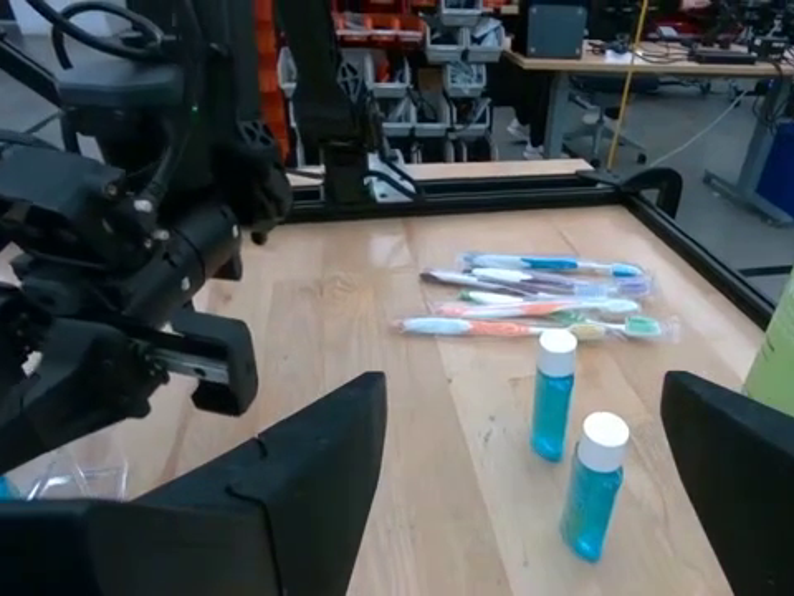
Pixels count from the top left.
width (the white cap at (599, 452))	0.020 m
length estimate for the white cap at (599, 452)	0.029 m
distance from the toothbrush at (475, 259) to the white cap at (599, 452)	0.339 m
